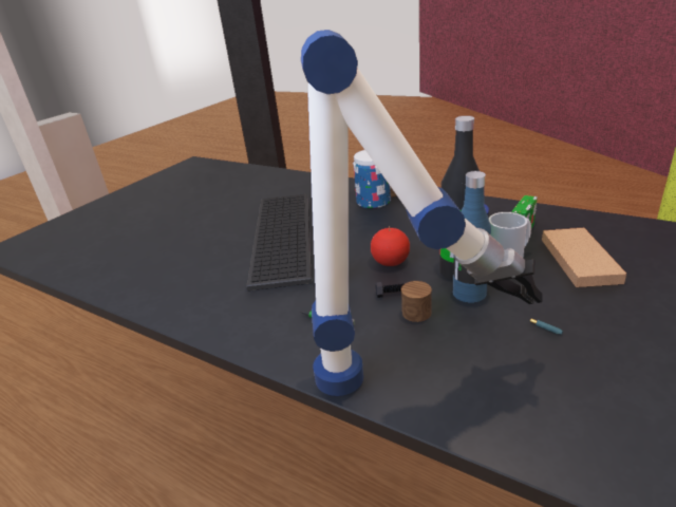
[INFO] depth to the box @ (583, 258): 913 mm
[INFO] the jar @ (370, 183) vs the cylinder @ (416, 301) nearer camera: the cylinder
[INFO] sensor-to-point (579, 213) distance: 1115 mm
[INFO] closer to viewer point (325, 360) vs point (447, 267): point (325, 360)
